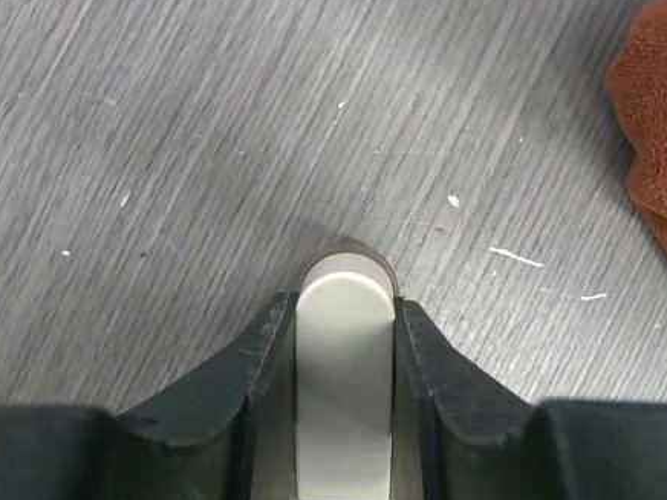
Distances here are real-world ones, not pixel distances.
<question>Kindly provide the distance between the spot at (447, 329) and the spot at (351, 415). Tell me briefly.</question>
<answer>The distance is about 4.9 centimetres.</answer>
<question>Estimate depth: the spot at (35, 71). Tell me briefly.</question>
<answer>It's about 15.9 centimetres away.</answer>
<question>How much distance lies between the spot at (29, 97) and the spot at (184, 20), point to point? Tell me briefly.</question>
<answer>About 4.6 centimetres, straight-line.</answer>
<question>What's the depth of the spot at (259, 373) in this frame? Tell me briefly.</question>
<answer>About 9.5 centimetres.</answer>
